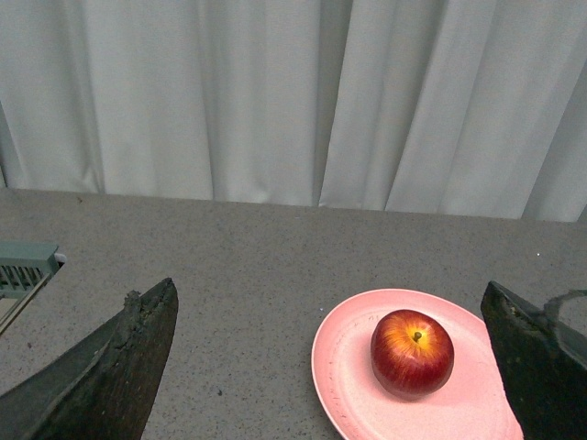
How wide is the apple where the fingers would close on it?
Answer:
78 mm.
depth from camera for the apple
Answer:
337 mm.
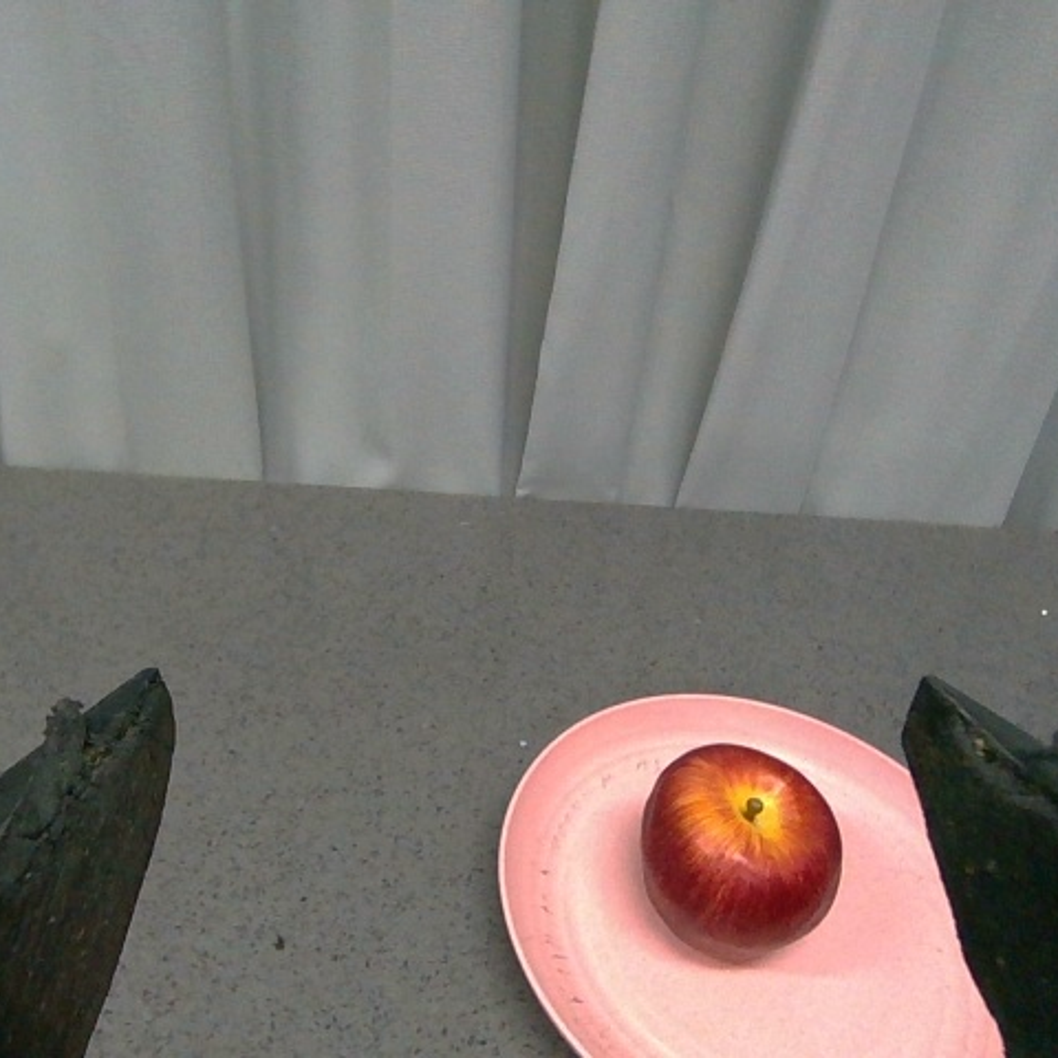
depth from camera for the apple
Answer:
338 mm.
